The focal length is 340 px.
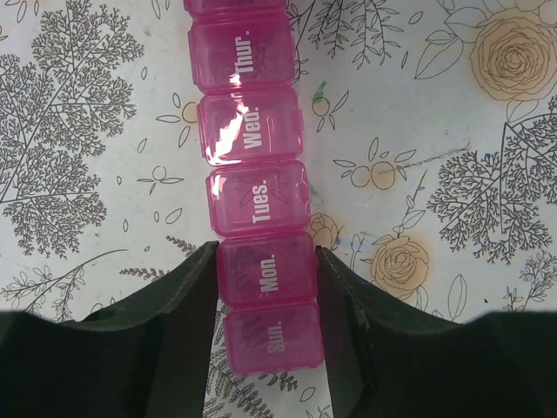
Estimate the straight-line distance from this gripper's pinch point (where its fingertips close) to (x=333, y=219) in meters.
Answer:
0.03

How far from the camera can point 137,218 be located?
159 mm

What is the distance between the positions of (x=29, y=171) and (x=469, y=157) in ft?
0.67

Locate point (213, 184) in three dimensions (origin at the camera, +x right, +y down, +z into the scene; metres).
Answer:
(-0.023, -0.011, 0.135)

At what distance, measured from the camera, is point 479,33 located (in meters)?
0.15

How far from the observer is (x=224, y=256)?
0.14m

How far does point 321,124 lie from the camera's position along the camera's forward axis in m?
0.15

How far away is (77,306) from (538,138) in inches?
8.95

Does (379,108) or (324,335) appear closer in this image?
(324,335)

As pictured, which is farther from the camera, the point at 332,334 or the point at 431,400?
the point at 332,334

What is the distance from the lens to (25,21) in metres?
0.15

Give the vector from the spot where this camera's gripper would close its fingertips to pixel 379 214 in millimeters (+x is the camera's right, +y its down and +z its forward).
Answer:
(51, -17, 6)

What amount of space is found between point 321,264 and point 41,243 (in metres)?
0.13

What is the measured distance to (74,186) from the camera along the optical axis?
159 millimetres

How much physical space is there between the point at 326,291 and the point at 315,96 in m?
0.09

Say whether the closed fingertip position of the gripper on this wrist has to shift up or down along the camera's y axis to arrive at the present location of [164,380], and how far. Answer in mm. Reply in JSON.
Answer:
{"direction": "down", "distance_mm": 18}

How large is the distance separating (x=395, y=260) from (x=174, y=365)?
0.11m

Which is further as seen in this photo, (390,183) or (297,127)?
(390,183)

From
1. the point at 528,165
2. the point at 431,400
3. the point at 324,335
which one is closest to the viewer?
the point at 431,400

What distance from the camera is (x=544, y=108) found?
0.15m

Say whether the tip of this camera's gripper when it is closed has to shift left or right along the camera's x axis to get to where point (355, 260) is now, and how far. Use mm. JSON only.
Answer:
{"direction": "right", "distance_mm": 40}

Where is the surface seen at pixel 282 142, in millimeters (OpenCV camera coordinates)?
(4, -27, 133)

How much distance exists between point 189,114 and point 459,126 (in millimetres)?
122

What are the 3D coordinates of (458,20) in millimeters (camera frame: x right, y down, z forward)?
(83, -85, 149)

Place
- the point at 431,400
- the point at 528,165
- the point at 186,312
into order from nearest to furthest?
the point at 431,400 → the point at 186,312 → the point at 528,165

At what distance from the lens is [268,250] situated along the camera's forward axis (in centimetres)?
13.5

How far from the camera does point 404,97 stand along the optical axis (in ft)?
0.50
